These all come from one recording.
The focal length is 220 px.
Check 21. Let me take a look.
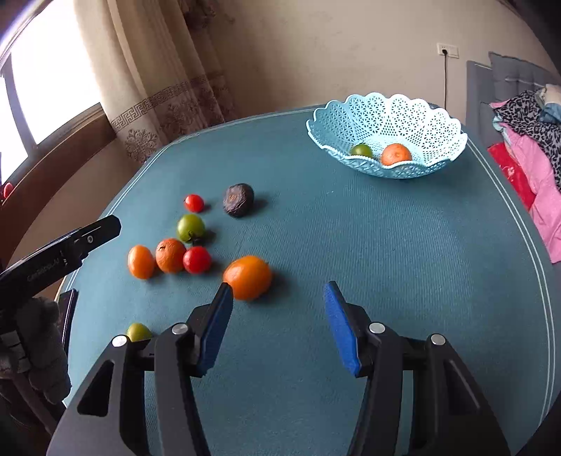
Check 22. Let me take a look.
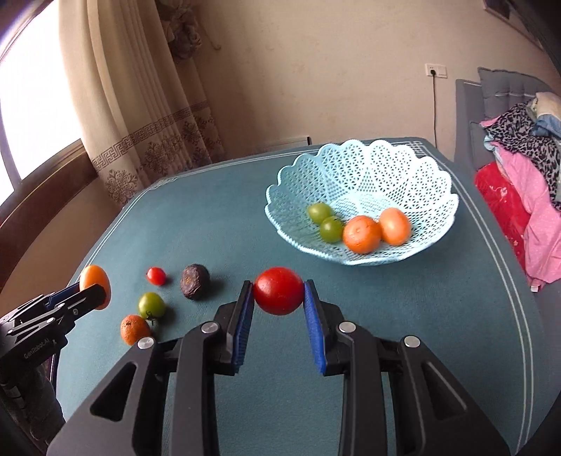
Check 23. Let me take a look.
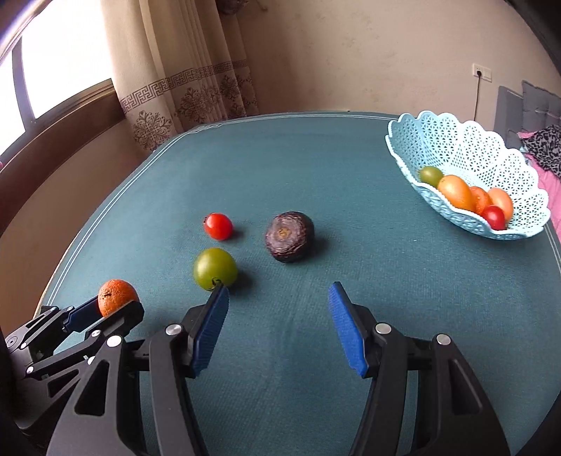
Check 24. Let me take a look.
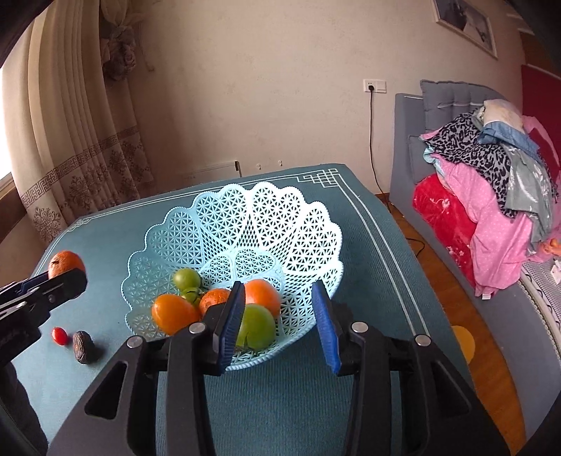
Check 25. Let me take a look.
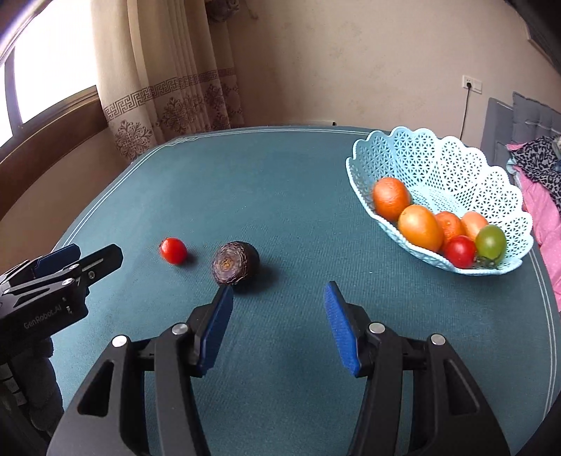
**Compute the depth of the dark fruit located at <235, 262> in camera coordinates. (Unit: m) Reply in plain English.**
The dark fruit located at <235, 262> sits about 0.163m away.

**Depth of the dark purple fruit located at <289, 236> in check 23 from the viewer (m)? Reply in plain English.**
Close to 0.168m.

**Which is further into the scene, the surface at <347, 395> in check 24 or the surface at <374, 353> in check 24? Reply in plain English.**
The surface at <347, 395> in check 24 is more distant.

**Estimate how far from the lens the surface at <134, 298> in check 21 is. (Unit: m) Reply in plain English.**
Close to 0.215m.

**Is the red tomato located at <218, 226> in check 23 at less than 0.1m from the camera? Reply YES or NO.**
NO.

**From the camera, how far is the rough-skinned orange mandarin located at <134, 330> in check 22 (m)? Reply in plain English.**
0.179m, roughly.

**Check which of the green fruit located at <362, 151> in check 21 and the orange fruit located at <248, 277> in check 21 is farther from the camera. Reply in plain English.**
The green fruit sits farther back.

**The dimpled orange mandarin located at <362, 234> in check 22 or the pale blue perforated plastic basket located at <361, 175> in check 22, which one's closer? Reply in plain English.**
The dimpled orange mandarin is the nearer one.

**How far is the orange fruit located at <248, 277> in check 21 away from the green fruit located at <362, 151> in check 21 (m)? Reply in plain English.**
About 0.200m, straight-line.

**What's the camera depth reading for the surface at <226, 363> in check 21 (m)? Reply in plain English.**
0.149m from the camera.

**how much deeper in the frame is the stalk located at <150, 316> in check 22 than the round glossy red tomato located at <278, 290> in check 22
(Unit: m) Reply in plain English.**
The stalk located at <150, 316> in check 22 sits 0.087m further back.

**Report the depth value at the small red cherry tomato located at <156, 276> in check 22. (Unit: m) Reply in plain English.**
About 0.249m.

